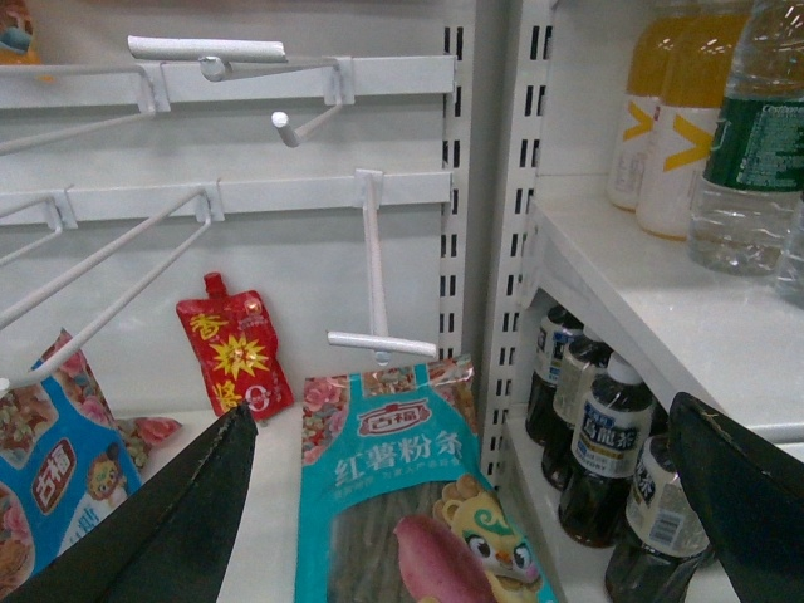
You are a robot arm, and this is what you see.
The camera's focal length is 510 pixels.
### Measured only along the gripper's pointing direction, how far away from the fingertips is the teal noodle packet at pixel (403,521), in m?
approx. 0.190 metres

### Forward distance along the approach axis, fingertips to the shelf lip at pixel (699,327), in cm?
approx. 17.9 centimetres

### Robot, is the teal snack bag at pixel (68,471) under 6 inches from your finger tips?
nope

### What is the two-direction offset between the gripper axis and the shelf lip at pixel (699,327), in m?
0.164 metres right, 0.090 metres down

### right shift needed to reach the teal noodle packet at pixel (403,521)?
nope

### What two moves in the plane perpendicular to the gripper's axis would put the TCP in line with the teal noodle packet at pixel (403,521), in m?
0.015 metres left, 0.283 metres down

